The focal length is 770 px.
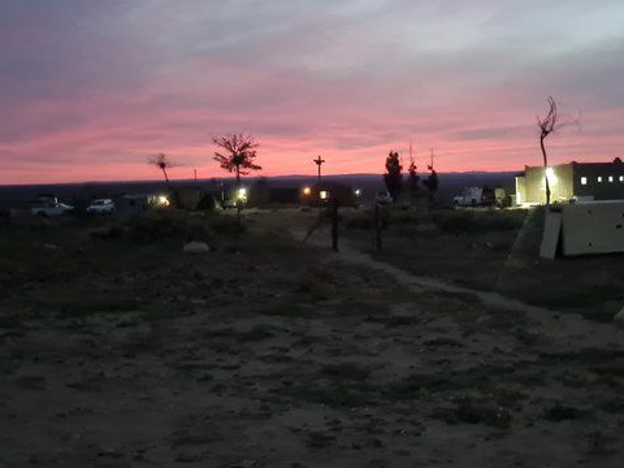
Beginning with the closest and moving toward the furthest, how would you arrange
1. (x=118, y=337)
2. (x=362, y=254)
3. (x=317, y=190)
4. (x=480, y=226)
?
(x=118, y=337) → (x=362, y=254) → (x=480, y=226) → (x=317, y=190)

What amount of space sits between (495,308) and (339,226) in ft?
89.0

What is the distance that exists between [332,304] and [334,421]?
28.0 feet

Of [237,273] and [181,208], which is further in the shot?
[181,208]

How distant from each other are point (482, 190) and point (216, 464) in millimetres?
65282

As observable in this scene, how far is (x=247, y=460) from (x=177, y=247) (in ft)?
73.0

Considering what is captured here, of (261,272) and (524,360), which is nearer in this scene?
(524,360)

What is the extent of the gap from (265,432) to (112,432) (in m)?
1.53

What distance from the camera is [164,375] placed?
10580 millimetres

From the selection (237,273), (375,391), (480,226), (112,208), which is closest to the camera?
(375,391)

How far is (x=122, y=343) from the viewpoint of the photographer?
12.7 meters

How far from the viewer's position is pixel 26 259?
23640 millimetres

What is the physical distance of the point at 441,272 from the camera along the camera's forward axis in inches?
900

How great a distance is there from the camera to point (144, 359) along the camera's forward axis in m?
11.5

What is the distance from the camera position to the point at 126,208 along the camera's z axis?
59.1 meters

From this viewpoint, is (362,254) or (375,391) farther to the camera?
(362,254)

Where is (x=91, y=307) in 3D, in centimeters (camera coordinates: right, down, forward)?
(-442, 148, 1597)

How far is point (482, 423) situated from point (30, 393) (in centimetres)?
537

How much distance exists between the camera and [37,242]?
94.7 ft

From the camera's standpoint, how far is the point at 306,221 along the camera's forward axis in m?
48.0

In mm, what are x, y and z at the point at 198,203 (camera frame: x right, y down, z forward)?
(-9443, -2550, 65520)

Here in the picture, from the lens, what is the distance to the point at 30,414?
8603mm

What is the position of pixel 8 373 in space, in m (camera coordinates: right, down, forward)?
(-4.00, 1.85, 10.57)
